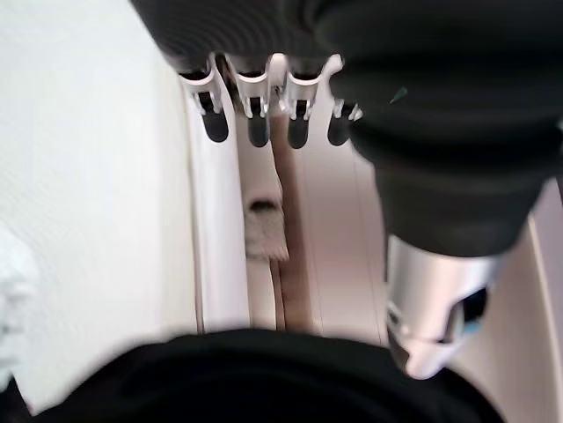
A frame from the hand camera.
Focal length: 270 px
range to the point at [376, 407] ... 127 mm
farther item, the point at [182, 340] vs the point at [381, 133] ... the point at [182, 340]
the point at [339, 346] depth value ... 137 mm
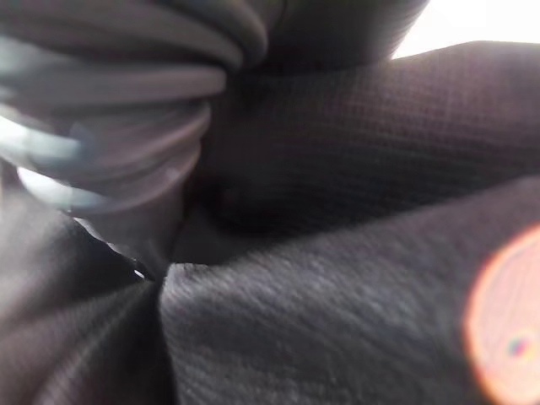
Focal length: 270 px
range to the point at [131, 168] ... 58 mm
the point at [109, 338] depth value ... 71 mm
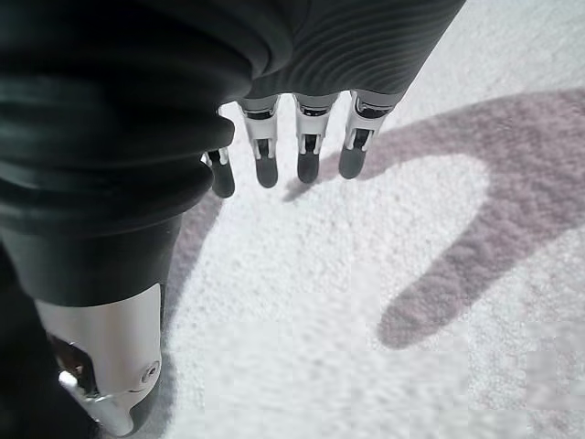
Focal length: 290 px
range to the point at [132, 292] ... 62 mm
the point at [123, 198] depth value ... 51 mm
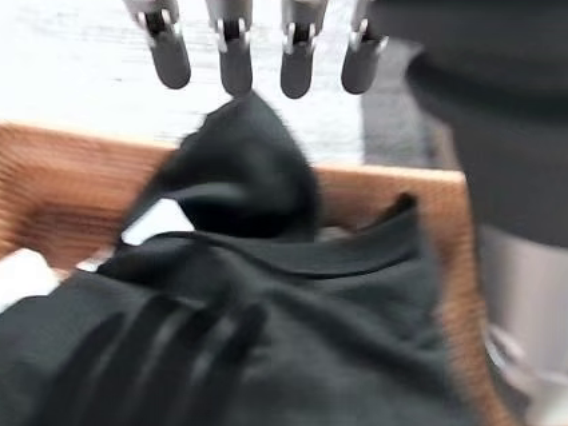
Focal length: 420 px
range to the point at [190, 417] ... 183 mm
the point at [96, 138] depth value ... 295 mm
